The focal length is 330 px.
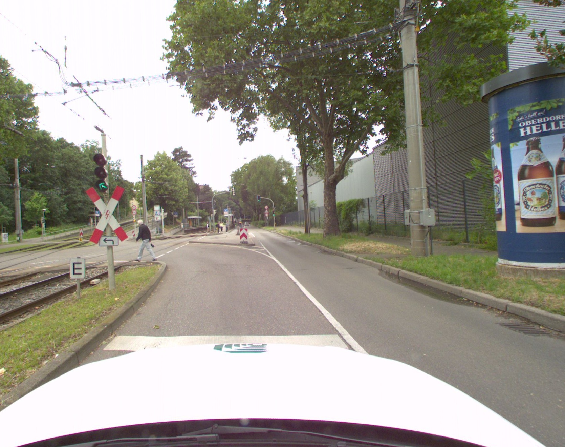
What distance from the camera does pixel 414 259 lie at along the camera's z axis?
1064 centimetres

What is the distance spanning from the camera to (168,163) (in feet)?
191

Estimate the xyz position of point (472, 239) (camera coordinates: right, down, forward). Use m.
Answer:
(7.27, 0.60, 14.17)

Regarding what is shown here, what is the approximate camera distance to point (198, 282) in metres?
8.08

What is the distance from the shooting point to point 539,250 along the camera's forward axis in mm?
7311

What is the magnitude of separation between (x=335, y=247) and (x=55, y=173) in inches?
2321

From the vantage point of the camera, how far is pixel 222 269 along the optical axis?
10284 millimetres

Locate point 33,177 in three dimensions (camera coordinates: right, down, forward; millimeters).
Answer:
(-43081, -7809, 50903)

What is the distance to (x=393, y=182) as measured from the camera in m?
26.8

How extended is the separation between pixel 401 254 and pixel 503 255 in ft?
16.9

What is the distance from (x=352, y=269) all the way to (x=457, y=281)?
3.59 metres

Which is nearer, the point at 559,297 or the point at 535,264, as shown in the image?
the point at 559,297

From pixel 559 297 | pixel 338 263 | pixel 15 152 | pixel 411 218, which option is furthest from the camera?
pixel 15 152

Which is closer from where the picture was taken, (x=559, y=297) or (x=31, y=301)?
(x=559, y=297)

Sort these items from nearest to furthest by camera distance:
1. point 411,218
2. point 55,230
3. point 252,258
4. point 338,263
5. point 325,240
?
point 411,218 → point 338,263 → point 252,258 → point 325,240 → point 55,230

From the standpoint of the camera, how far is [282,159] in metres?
75.7

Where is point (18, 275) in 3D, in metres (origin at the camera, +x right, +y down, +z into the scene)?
(-9.67, 1.90, 10.75)

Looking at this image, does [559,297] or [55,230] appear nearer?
[559,297]

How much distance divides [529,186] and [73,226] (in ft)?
224

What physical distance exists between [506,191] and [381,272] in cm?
375

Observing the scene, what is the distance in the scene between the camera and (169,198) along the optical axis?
56585mm

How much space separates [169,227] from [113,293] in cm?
5719

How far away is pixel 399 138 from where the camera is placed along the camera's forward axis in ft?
52.4
